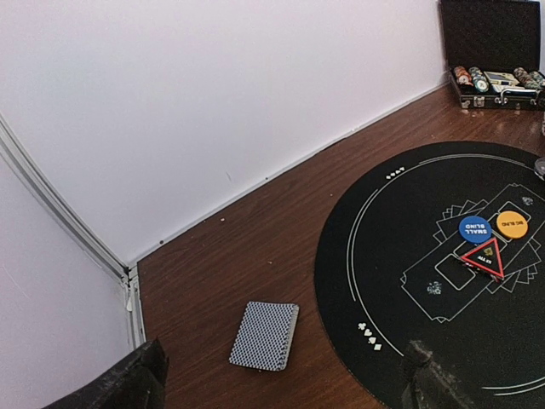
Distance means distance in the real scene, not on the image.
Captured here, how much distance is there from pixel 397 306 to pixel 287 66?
45.5cm

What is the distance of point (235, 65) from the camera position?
0.464 metres

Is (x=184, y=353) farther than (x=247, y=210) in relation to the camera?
No

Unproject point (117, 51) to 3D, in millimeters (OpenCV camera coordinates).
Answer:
(-266, -264, 366)

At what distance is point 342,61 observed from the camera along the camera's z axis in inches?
21.31

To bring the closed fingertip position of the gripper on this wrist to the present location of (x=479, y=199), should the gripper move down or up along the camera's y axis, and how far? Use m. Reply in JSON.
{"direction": "up", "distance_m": 0.073}

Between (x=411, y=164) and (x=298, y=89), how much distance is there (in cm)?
26.4

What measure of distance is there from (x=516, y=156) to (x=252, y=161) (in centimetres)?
51.6

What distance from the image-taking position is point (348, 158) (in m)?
0.542

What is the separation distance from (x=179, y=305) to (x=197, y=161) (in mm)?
267

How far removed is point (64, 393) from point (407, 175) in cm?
59.1

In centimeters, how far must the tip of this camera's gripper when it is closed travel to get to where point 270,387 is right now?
23.8

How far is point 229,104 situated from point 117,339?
0.465 m

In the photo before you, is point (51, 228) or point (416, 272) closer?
point (416, 272)

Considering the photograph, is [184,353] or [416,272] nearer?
[416,272]

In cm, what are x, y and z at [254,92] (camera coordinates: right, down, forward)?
(-5.0, -22.7, 50.5)

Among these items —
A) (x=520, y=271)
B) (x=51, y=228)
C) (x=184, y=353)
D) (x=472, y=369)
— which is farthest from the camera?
(x=51, y=228)

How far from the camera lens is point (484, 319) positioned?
0.813 ft

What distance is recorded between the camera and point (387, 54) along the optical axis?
1.880 ft

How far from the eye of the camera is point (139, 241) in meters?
0.552

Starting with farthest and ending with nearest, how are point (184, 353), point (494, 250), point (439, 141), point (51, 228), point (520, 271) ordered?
1. point (439, 141)
2. point (51, 228)
3. point (184, 353)
4. point (494, 250)
5. point (520, 271)

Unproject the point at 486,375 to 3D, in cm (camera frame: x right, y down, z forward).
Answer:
(20.8, 16.4, 20.7)

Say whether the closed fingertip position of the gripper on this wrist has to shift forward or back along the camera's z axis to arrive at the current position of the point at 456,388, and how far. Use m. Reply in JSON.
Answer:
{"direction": "back", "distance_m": 0.035}

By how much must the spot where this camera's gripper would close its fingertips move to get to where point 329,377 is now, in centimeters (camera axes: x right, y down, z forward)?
(5.2, 12.4, 17.9)

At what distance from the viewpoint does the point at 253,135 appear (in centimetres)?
54.8

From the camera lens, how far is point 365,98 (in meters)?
0.609

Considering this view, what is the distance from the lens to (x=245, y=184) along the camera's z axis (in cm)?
59.3
